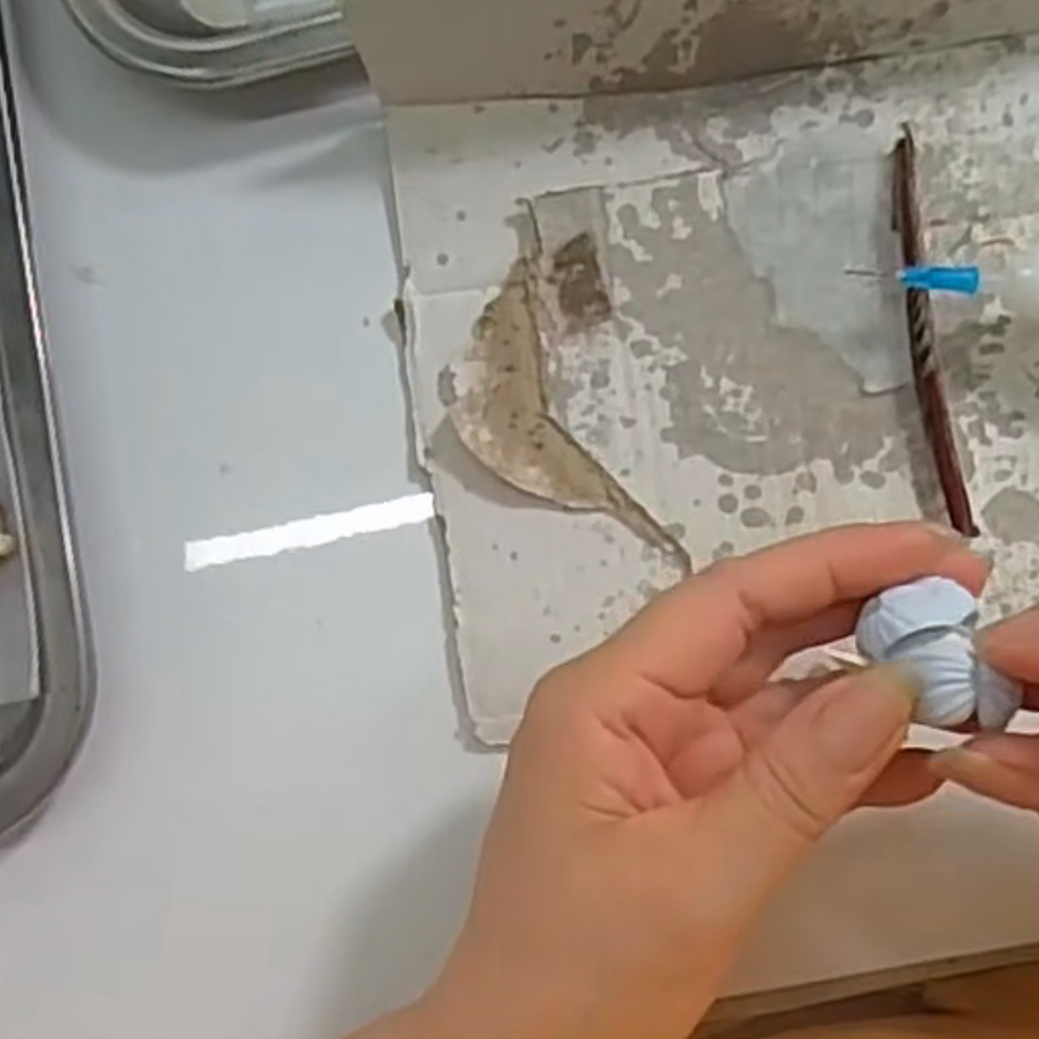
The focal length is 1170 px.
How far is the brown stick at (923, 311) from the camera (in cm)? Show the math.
Endpoints: (896, 145), (958, 532)
True span ≈ 9.7 cm
Apparent span = √((958 − 896)² + (532 − 145)²) = 392 px
Distance from the camera = focal length × true span / apparent span = 1170 × 9.7 / 392 = 29.0 cm
